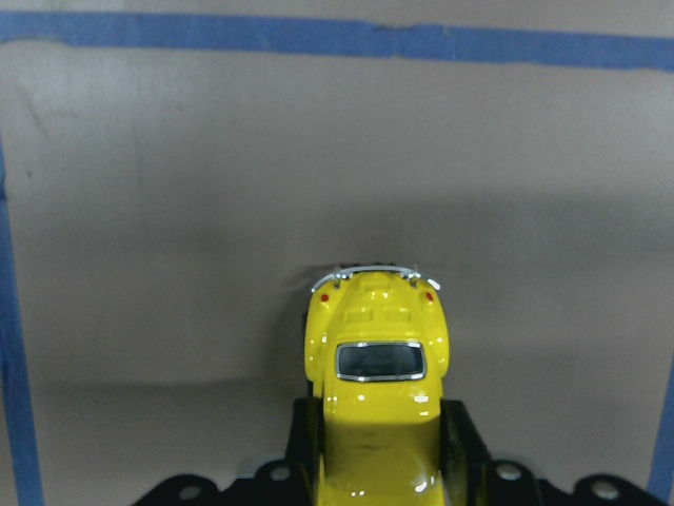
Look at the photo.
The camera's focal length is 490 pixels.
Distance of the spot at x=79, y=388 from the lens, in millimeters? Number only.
177
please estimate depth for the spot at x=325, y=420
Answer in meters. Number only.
0.14
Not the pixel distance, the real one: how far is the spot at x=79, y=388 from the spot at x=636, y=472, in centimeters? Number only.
21
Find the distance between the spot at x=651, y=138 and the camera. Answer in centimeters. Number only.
16
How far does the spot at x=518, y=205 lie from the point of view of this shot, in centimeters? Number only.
16
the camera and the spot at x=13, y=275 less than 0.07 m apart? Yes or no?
no
